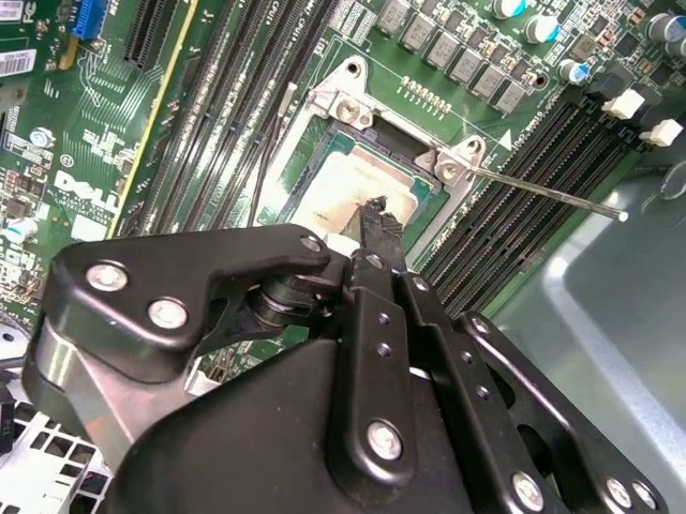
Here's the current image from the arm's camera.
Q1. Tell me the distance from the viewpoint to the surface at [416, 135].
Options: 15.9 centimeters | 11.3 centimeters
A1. 15.9 centimeters

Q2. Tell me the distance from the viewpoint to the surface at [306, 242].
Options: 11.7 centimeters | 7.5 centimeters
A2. 11.7 centimeters

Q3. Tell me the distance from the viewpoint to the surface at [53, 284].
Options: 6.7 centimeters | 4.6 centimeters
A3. 6.7 centimeters

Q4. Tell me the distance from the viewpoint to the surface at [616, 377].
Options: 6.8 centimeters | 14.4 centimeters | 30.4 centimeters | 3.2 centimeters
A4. 14.4 centimeters

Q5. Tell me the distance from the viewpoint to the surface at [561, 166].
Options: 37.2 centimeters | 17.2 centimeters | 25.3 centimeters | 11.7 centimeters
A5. 17.2 centimeters

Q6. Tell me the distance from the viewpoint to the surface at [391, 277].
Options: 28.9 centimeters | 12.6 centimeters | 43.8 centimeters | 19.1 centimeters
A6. 12.6 centimeters

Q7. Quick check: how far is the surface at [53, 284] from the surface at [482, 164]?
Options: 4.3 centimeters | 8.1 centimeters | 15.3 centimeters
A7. 15.3 centimeters

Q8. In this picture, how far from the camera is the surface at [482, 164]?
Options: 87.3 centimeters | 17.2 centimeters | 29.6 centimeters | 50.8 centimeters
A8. 17.2 centimeters

